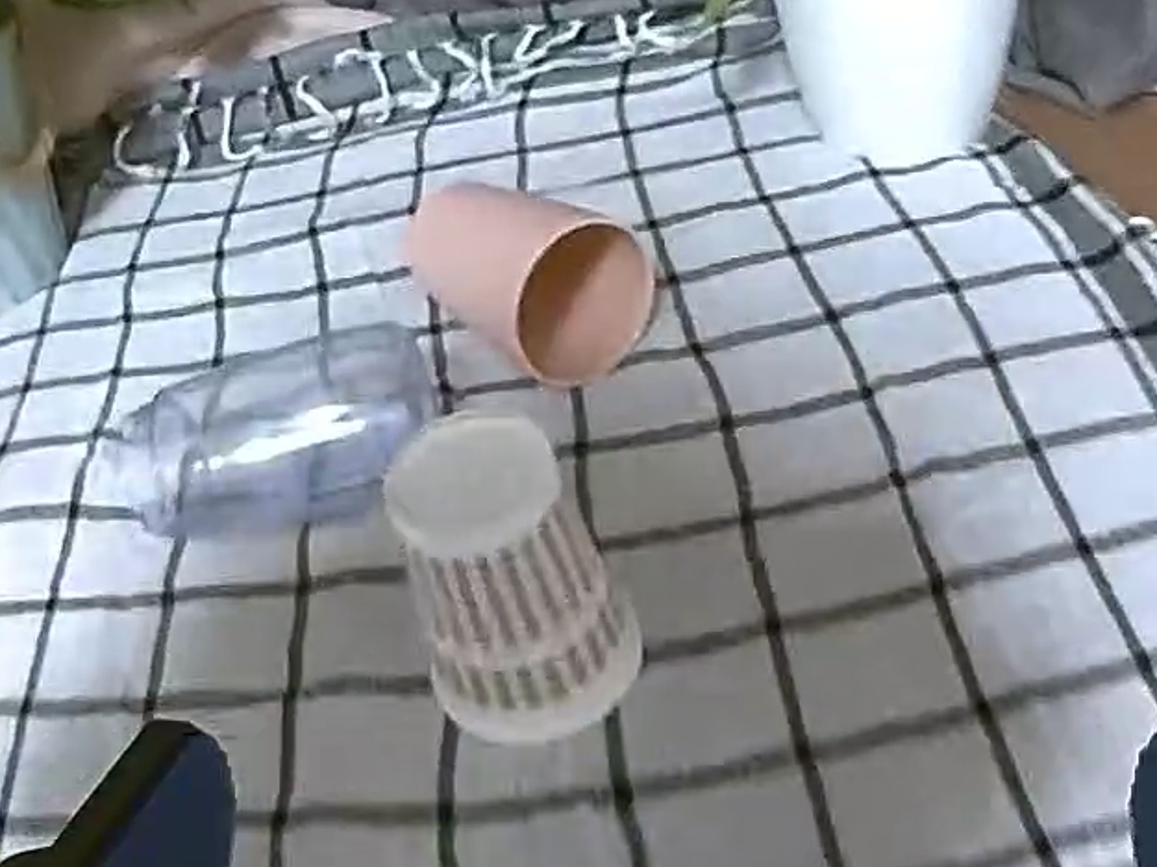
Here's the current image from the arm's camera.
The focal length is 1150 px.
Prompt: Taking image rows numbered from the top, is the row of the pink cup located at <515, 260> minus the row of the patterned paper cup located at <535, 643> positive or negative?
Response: Negative

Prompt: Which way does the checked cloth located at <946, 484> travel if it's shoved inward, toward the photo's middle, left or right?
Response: Left

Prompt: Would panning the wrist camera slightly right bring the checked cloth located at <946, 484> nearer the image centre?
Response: Yes

